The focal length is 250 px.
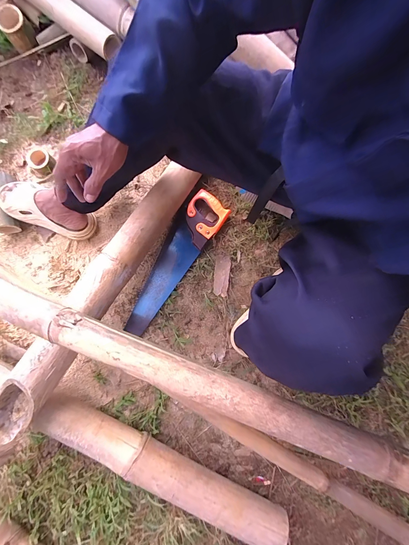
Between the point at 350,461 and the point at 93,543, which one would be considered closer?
the point at 350,461

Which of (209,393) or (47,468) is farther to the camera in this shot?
(47,468)

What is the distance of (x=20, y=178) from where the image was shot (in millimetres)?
754

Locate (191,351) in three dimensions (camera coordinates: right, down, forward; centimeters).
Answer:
(-3.4, 21.3, 67.1)

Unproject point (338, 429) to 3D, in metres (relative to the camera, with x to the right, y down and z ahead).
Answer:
(0.205, 0.241, 0.382)

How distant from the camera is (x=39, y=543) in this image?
21.22 inches

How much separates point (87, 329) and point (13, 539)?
0.522 m

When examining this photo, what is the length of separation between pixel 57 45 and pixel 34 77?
122mm

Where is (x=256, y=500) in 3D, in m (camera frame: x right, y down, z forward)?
(0.114, 0.498, 0.546)

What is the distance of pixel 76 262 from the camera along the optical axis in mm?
701

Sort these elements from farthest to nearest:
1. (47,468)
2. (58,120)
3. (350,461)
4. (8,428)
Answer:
(58,120), (47,468), (8,428), (350,461)

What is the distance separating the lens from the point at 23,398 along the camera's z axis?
0.537 m

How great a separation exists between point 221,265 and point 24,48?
3.015 ft

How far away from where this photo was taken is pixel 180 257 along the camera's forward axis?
706mm

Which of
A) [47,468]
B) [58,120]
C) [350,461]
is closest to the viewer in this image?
[350,461]

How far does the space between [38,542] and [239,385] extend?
0.586m

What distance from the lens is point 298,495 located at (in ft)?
2.022

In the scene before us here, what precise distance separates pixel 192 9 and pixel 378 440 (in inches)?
25.07

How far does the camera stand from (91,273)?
567 millimetres

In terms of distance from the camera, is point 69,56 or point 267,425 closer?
point 267,425

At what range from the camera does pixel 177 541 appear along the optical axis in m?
0.549

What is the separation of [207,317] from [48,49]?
0.972m

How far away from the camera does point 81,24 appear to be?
0.691m
